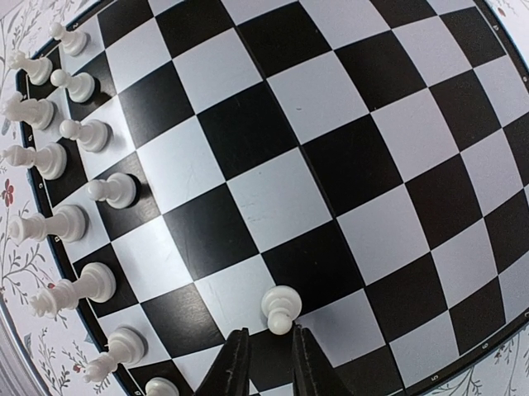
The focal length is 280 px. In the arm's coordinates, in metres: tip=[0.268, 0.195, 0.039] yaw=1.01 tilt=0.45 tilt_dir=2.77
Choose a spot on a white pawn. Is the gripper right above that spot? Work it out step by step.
White pawn: pixel (282, 300)
Spot straight below the gripper: (273, 321)
Error right in the image: about 0.005 m
Error up in the image: about 0.013 m
Image right, in the arm's axes = (cos(yaw), sin(yaw)) = (cos(1.01), sin(1.01)) = (0.532, 0.847)
Image up, in the arm's axes = (-sin(yaw), cos(yaw)) = (-0.847, 0.532)
Move = error right * image right + error up * image up = 0.005 * (0.532, 0.847) + 0.013 * (-0.847, 0.532) = (-0.008, 0.011) m
New position = tip + move = (0.268, 0.195) + (-0.008, 0.011) = (0.260, 0.206) m
Distance to move = sqrt((-0.008)^2 + 0.011^2) = 0.014 m
Lined up (within 0.02 m)? 0.014 < 0.02, so yes
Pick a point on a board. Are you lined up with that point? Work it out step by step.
Board: pixel (329, 152)
Spot straight below the gripper: (273, 321)
Error right in the image: about 0.024 m
Error up in the image: about 0.069 m
Image right, in the arm's axes = (cos(yaw), sin(yaw)) = (cos(1.01), sin(1.01)) = (0.532, 0.847)
Image up, in the arm's axes = (-sin(yaw), cos(yaw)) = (-0.847, 0.532)
Move = error right * image right + error up * image up = 0.024 * (0.532, 0.847) + 0.069 * (-0.847, 0.532) = (-0.046, 0.057) m
New position = tip + move = (0.268, 0.195) + (-0.046, 0.057) = (0.222, 0.252) m
Distance to move = sqrt((-0.046)^2 + 0.057^2) = 0.073 m
Lined up (within 0.02 m)? 0.073 >= 0.02, so no
